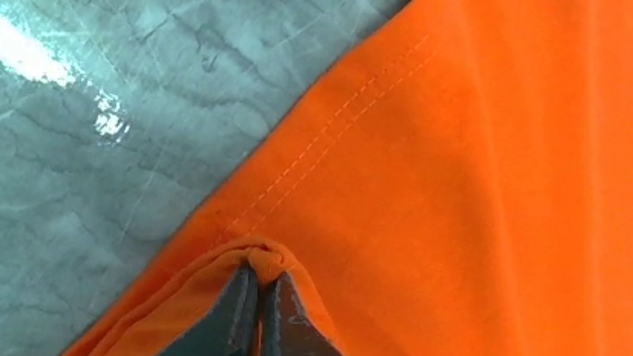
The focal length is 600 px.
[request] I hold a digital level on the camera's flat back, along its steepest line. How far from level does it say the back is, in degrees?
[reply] 25
